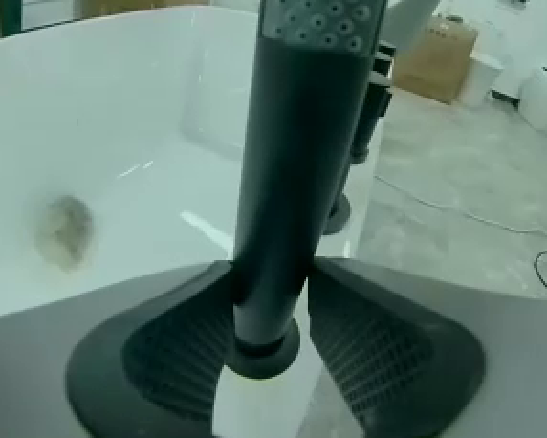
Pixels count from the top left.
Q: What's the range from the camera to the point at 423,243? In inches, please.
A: 38.3 in
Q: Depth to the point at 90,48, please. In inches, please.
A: 21.6 in
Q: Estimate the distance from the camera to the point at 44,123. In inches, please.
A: 20.6 in
